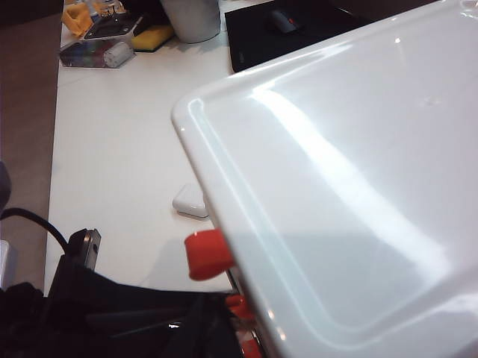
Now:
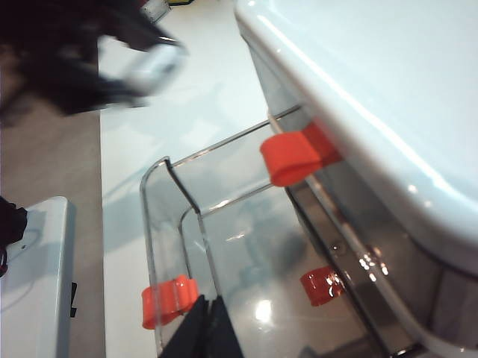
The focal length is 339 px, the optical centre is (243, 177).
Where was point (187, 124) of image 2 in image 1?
[141, 172]
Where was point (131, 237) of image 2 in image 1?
hidden
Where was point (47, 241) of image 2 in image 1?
out of view
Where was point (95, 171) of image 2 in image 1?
[43, 206]
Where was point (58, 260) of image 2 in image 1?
out of view
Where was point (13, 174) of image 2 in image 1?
out of view
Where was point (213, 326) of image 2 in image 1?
on the gripper
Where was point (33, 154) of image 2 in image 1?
out of view
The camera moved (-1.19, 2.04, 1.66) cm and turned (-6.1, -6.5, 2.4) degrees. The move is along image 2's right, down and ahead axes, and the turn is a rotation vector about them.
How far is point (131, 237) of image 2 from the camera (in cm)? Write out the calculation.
Match in image 1: hidden, so can't triangulate
Estimated depth ~ 40.3 cm
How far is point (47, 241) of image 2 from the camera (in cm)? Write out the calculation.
Match in image 1: out of view, so can't triangulate
Estimated depth ~ 44.3 cm
